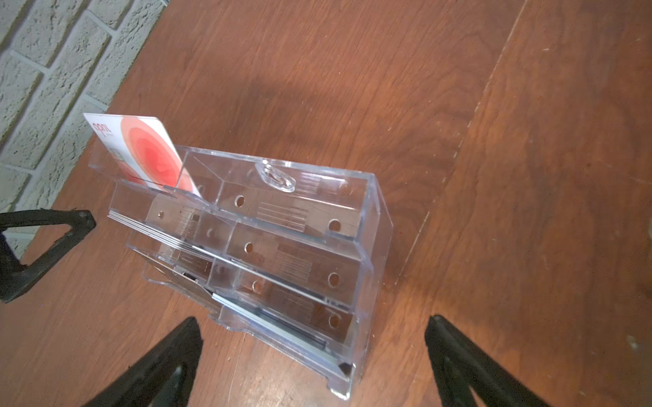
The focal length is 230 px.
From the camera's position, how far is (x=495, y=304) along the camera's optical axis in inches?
5.24

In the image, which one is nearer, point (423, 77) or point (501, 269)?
point (501, 269)

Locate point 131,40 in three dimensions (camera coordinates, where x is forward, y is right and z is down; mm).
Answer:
(452, -357, -293)

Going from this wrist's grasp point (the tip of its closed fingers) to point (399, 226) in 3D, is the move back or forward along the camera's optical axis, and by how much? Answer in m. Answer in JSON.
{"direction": "forward", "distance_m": 0.070}

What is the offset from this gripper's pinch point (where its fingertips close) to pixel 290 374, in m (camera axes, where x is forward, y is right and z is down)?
(0.071, -0.015, 0.069)

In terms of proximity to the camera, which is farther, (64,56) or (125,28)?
(125,28)

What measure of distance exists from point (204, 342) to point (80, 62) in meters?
0.512

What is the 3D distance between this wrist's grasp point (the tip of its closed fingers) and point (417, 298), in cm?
8.8

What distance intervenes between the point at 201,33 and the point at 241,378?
0.411 metres

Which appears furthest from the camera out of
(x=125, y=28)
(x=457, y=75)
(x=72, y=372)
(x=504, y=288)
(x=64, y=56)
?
(x=125, y=28)

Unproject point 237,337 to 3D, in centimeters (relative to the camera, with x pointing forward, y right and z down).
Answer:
(18.9, -6.1, 10.7)

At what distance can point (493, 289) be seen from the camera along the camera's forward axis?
0.444 ft

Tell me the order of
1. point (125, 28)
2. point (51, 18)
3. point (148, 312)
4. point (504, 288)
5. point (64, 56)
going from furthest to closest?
1. point (125, 28)
2. point (64, 56)
3. point (51, 18)
4. point (148, 312)
5. point (504, 288)

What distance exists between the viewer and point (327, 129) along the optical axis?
0.210 m

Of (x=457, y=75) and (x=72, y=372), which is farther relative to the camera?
(x=72, y=372)

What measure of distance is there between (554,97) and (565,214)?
73 millimetres

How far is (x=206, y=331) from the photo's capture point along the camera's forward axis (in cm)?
20.2

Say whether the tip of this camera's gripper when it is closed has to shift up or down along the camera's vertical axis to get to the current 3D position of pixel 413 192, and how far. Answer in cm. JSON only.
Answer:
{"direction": "up", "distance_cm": 5.5}

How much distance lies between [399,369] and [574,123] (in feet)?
0.586

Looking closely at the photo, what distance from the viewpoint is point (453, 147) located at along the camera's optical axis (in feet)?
0.538

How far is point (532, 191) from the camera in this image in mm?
140

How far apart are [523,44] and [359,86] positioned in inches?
4.66

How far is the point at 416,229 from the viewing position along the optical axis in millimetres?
159

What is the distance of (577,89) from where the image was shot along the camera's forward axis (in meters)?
0.145

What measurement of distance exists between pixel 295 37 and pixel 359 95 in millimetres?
116

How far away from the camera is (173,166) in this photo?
135 millimetres

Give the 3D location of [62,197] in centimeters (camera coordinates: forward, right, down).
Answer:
(37.3, -40.7, -0.1)
